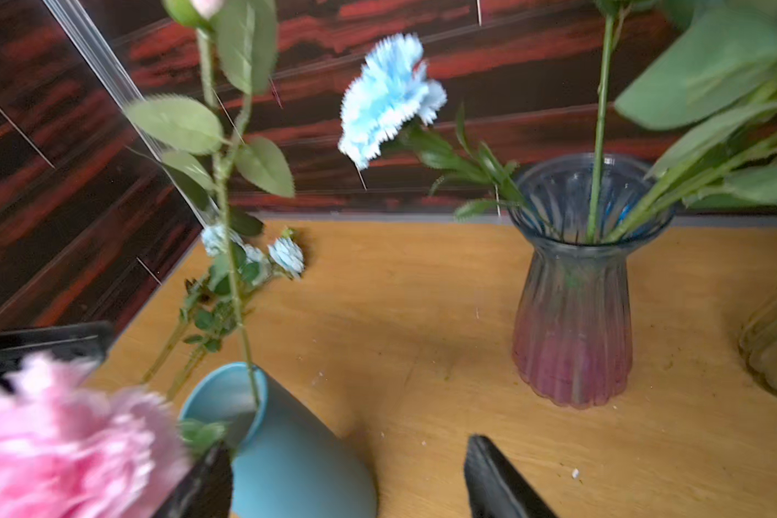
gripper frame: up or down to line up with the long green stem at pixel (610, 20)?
up

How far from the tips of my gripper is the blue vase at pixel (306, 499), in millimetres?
216 millimetres

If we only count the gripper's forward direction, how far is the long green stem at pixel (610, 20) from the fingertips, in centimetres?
22 centimetres

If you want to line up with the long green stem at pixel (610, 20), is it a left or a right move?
right

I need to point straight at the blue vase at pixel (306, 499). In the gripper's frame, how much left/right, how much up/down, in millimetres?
left by 26 millimetres, then down by 188 millimetres

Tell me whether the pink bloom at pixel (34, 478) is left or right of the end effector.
left

